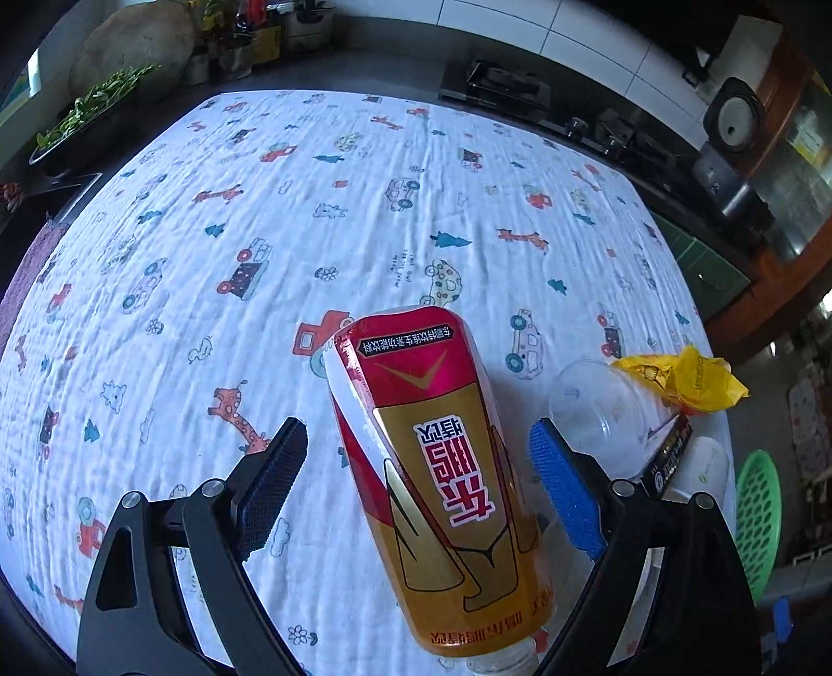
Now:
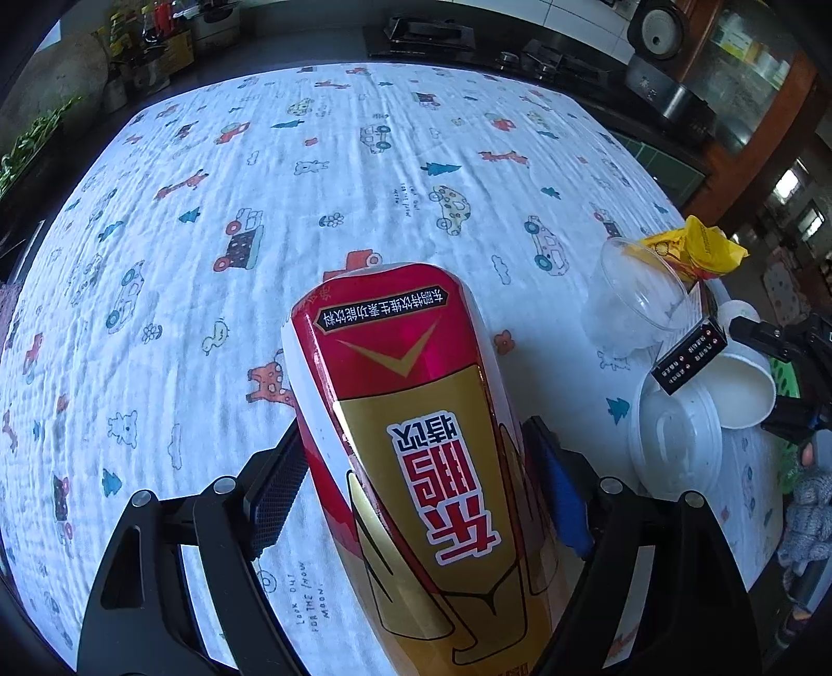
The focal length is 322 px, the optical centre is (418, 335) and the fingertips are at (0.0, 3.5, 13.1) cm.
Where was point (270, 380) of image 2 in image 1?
[229, 403]
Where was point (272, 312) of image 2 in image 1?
[247, 345]
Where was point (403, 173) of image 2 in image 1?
[411, 238]
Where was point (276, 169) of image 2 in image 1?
[300, 205]
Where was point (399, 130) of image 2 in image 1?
[427, 189]
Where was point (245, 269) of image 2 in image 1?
[240, 298]
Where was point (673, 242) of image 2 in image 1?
[662, 370]
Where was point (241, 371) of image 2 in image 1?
[211, 386]
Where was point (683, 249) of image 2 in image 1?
[669, 381]
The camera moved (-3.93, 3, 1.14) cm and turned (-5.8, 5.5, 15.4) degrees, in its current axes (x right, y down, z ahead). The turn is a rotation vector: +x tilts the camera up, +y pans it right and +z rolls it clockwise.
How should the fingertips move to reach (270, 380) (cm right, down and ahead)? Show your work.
In image 1: (229, 403)
Lens distortion: too large to triangulate
Estimated depth ≈ 13.8 cm
Right of the camera ≈ -6.9 cm
Down from the camera ≈ 2.1 cm
Offset = (right, down, depth) - fingertips = (-6.9, 2.1, 13.8) - (0.0, 3.5, 13.1) = (-6.9, -1.4, 0.7) cm
Would the fingertips close on that exact spot? no
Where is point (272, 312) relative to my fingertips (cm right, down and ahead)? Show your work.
In image 1: (247, 345)
Lens distortion: too large to triangulate
Estimated depth ≈ 15.4 cm
Right of the camera ≈ -7.6 cm
Down from the camera ≈ -1.2 cm
Offset = (right, down, depth) - fingertips = (-7.6, -1.2, 15.4) - (0.0, 3.5, 13.1) = (-7.6, -4.7, 2.3) cm
Would the fingertips close on that exact spot? no
